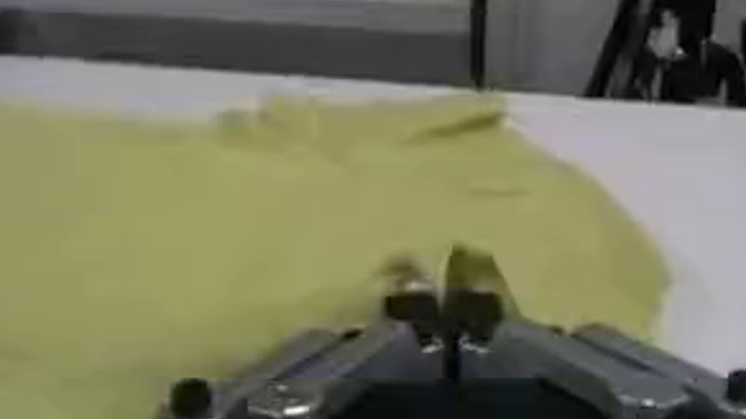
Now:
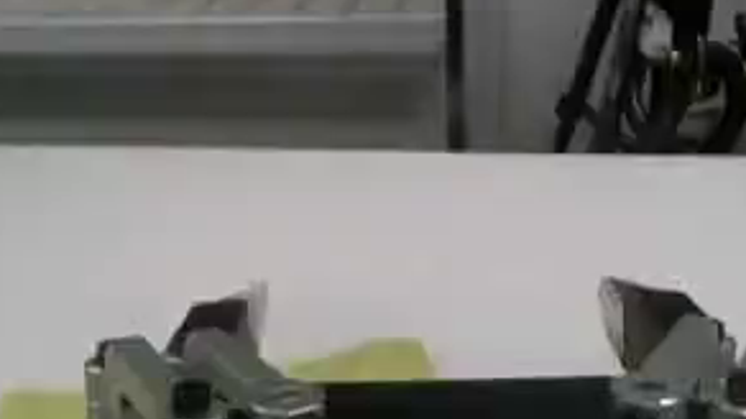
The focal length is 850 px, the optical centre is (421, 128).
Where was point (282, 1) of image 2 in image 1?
out of view
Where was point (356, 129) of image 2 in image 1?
hidden
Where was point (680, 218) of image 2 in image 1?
[631, 146]
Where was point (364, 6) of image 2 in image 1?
out of view
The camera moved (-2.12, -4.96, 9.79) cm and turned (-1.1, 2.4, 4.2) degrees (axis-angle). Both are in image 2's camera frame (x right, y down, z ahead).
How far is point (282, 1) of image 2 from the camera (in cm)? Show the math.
Same point in image 1: out of view, so can't triangulate
Depth by eye ≈ 101.1 cm
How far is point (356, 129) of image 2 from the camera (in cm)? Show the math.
Same point in image 1: hidden, so can't triangulate
Depth by eye ≈ 133.5 cm
